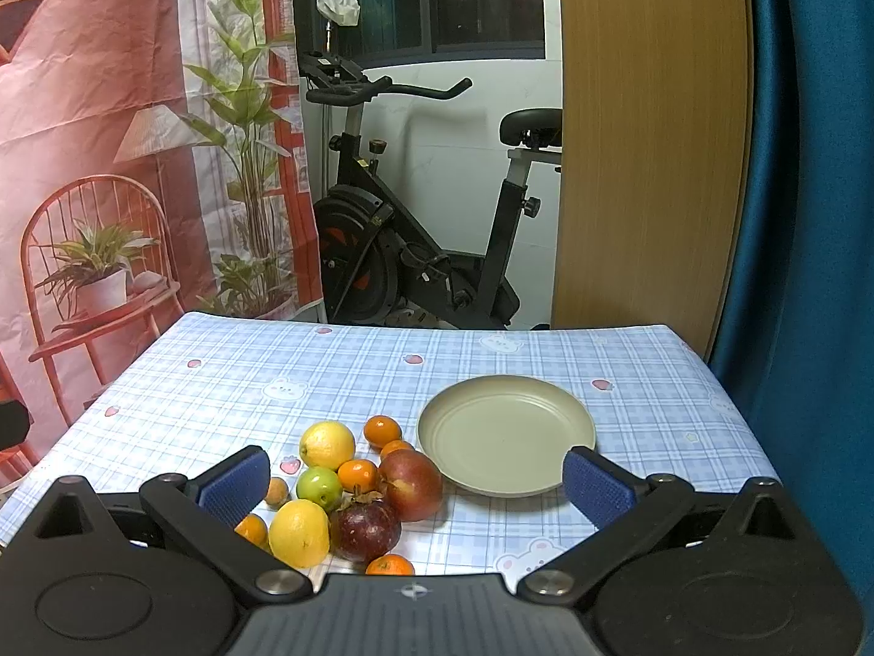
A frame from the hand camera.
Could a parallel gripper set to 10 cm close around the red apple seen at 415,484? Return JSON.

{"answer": true}

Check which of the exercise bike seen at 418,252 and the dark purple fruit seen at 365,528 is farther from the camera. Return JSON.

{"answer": "exercise bike"}

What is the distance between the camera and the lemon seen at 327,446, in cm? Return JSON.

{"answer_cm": 44.7}

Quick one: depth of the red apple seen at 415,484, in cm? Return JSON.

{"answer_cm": 40.0}

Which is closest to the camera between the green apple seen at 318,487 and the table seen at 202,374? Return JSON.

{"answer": "green apple"}

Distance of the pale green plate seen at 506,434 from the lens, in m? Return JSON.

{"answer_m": 0.513}

